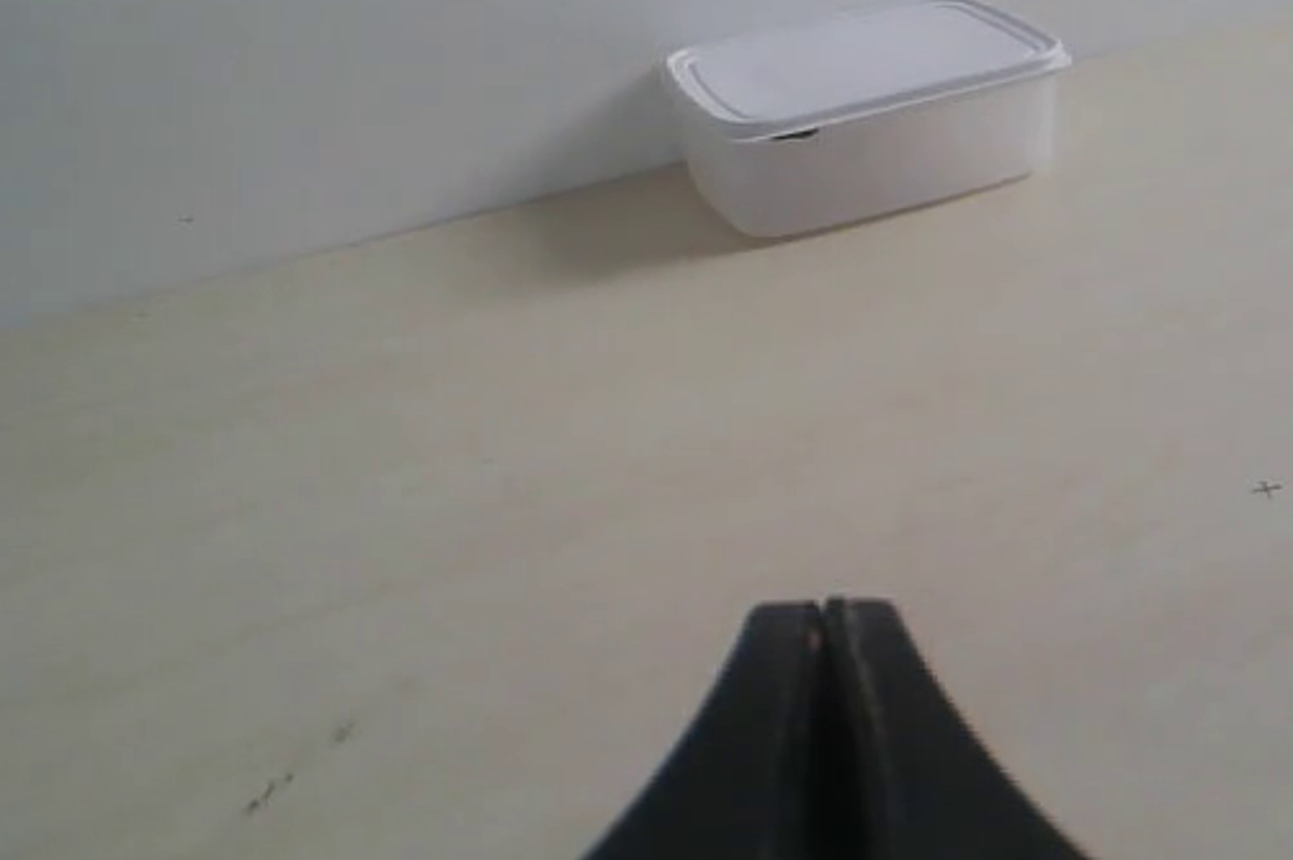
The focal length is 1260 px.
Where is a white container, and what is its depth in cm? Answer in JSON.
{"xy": [856, 117], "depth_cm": 58.0}
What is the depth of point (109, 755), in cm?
37.0
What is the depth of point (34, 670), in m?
0.40
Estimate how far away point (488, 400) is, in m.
0.51
